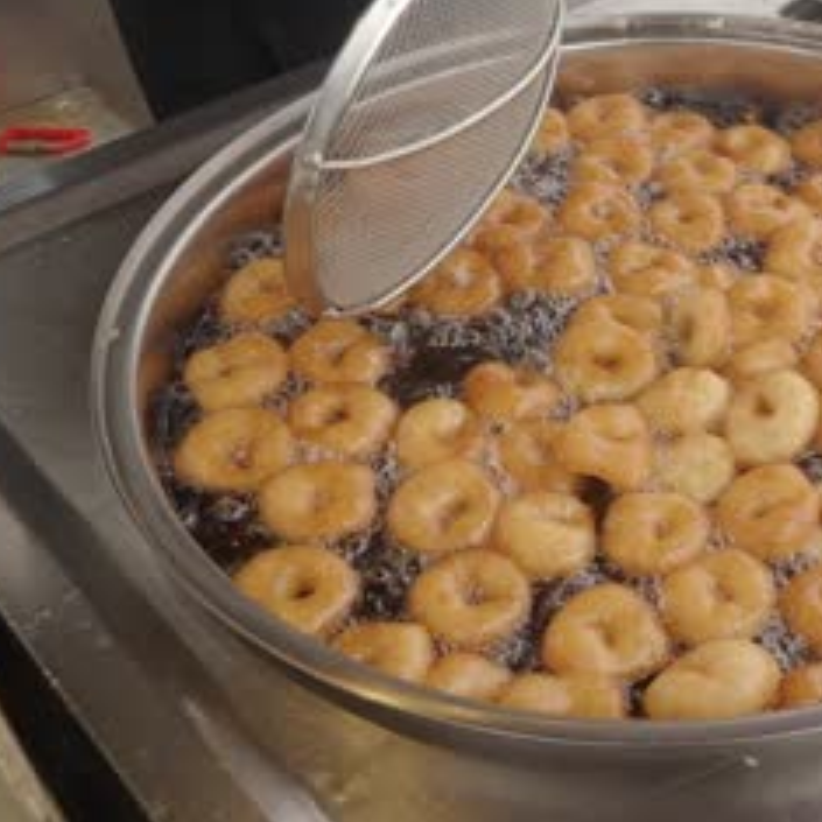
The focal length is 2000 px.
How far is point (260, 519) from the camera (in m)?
1.063
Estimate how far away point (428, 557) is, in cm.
105.3
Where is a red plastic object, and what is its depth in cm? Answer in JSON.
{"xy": [43, 141], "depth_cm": 167.9}
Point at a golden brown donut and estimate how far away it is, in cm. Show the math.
Pixel: (715, 683)
Edges: (645, 701), (778, 666)
Size in the image = sqrt((778 - 645)**2 + (701 - 666)**2) = 138 px
Real size ~ 6.6 cm
Depth = focal length * real size / size in the image = 2000 * 6.6 / 138 = 95.7 cm
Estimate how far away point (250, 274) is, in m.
1.181
